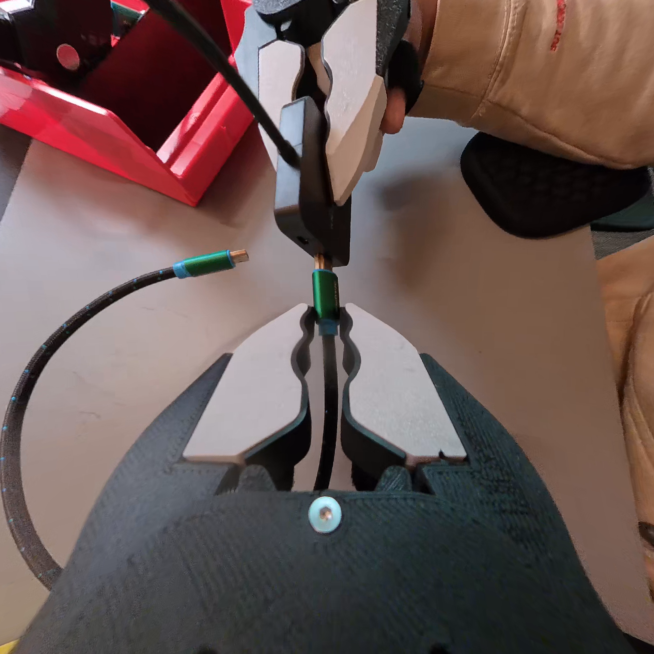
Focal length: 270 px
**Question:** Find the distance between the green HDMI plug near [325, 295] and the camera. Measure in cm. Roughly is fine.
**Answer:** 13 cm

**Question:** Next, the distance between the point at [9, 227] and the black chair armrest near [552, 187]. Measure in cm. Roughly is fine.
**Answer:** 51 cm

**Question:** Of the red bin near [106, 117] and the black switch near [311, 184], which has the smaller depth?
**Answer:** the black switch

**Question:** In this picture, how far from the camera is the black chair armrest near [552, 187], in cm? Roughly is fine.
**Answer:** 25 cm

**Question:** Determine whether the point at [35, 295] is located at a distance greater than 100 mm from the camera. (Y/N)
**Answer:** Y

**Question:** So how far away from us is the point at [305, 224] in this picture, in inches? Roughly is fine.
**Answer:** 5 in

